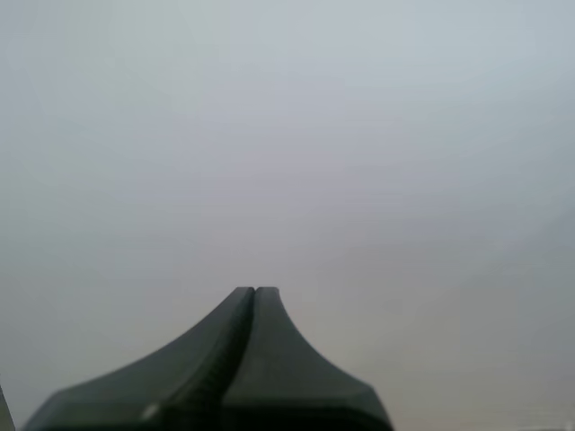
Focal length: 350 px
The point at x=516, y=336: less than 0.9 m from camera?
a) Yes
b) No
a) Yes
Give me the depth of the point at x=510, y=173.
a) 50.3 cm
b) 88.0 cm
a) 50.3 cm
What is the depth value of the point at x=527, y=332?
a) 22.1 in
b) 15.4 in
a) 22.1 in
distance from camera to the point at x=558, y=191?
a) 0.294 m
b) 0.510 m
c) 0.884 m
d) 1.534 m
b) 0.510 m
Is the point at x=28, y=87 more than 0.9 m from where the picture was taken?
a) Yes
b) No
b) No
